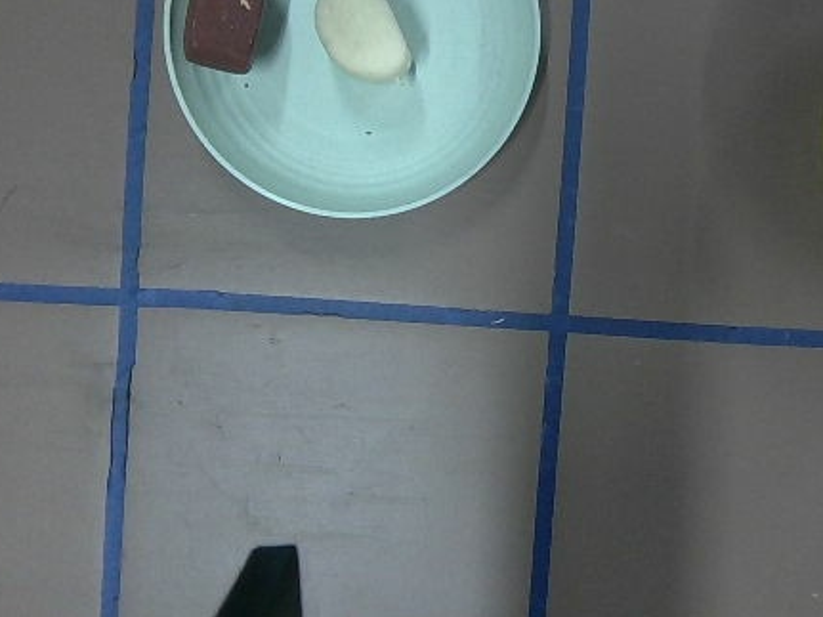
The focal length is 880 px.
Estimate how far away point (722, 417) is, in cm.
50.4
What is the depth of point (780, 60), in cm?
50.0
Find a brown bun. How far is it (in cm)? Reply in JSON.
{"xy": [230, 8], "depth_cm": 44.9}
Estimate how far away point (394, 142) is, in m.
0.493
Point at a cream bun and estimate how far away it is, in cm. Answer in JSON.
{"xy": [363, 21], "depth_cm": 45.2}
